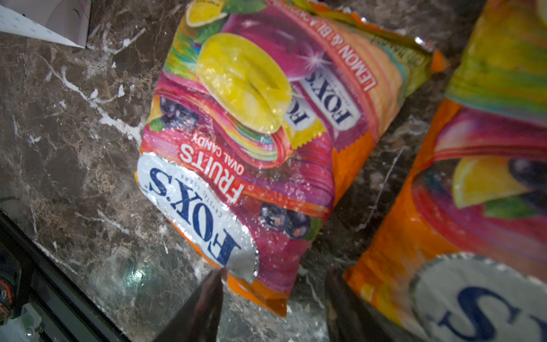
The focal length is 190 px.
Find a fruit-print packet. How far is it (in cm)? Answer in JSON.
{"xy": [285, 83], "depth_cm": 7.8}
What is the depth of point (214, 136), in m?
0.097
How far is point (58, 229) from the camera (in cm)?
20.6
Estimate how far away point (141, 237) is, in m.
0.161
